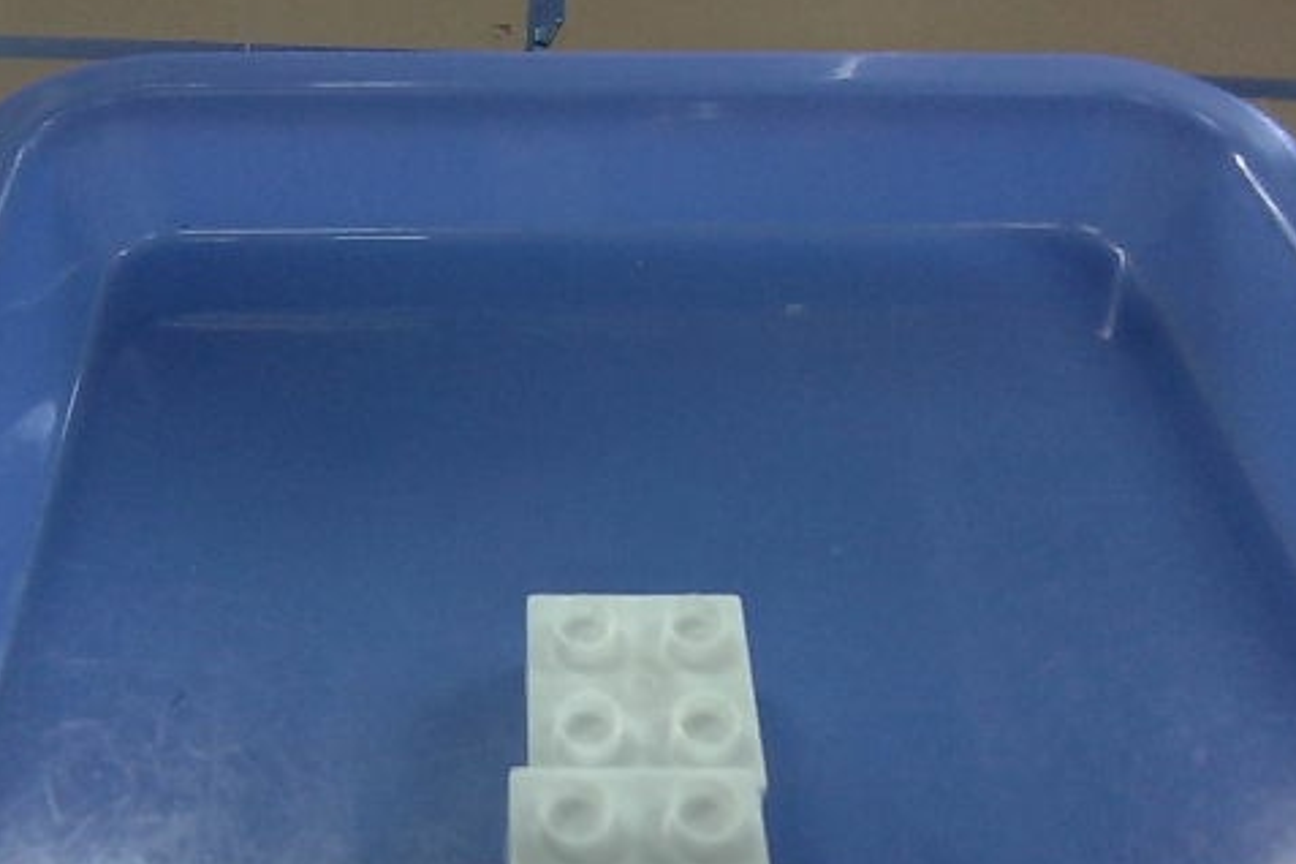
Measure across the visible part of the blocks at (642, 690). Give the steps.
True span ≈ 3.2 cm
Edges: (528, 690), (753, 690)
Apparent span = 753 − 528 = 225 px
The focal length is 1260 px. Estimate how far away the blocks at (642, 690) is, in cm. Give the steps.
Distance = focal length × true span ÷ apparent span = 1260 × 3.2 ÷ 225 = 17.9 cm
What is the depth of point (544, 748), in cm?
17.3
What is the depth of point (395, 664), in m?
0.202
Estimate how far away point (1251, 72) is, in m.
0.330
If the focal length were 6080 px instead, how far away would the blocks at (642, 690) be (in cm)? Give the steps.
Distance = focal length × true span ÷ apparent span = 6080 × 3.2 ÷ 225 = 86.5 cm
